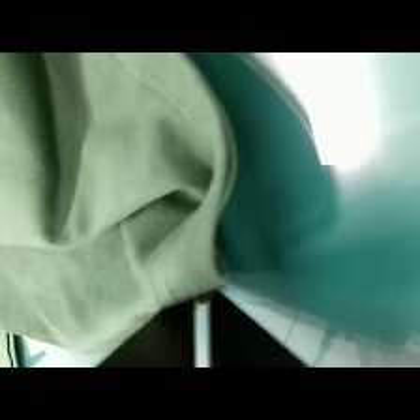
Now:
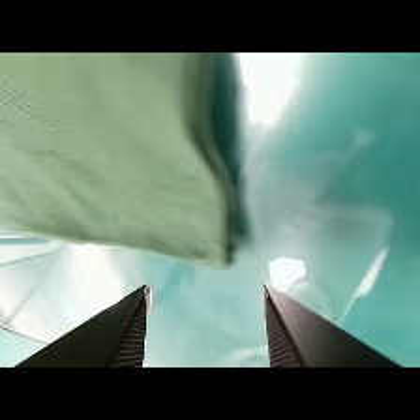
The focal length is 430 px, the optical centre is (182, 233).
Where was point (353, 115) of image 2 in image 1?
out of view
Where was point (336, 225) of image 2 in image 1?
out of view
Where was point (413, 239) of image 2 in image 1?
out of view
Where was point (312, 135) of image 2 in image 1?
out of view
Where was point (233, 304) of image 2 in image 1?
out of view
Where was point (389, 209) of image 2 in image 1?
out of view
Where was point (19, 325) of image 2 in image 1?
out of view
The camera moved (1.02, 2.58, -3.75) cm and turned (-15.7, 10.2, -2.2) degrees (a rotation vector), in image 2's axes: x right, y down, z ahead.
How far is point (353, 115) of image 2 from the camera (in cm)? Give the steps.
Match in image 1: out of view, so can't triangulate
Depth ≈ 14.5 cm
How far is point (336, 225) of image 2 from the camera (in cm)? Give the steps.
Match in image 1: out of view, so can't triangulate
Depth ≈ 17.6 cm
